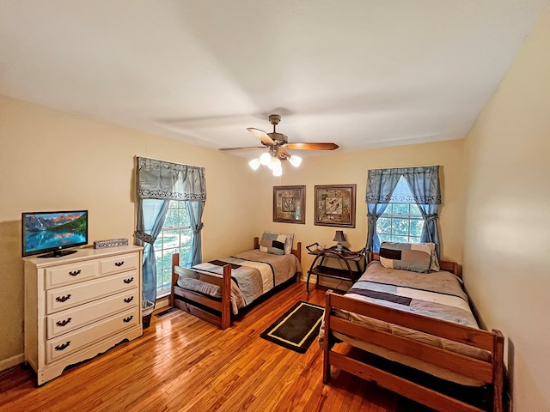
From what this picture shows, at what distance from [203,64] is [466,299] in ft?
10.2

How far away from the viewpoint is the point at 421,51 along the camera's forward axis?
1323 millimetres

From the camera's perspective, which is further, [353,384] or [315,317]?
[315,317]

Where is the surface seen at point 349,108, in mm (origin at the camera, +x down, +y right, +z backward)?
(-914, 697, -2133)

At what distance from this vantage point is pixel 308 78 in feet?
5.35

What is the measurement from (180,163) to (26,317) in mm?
2249

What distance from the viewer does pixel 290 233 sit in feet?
14.6

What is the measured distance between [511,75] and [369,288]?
1996 millimetres

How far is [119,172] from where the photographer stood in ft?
8.87

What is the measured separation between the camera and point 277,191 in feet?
15.0

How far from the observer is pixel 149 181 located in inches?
115

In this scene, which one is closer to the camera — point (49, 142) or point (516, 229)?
point (516, 229)

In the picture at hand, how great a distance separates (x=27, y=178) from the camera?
2059 millimetres

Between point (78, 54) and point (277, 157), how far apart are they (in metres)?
1.56

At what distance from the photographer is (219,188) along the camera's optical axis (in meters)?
4.01

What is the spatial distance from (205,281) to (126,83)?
223 centimetres

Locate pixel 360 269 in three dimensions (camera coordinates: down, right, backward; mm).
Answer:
(1021, 1382, -3680)

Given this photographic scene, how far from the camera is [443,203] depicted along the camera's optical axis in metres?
3.14

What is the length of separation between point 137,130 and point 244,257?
242cm

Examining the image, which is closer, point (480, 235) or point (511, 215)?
point (511, 215)

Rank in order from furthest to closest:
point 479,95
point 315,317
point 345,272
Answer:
point 345,272
point 315,317
point 479,95

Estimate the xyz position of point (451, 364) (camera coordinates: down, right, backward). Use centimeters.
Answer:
(98, 109, -141)

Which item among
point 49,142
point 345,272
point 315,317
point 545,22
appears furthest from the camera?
point 345,272
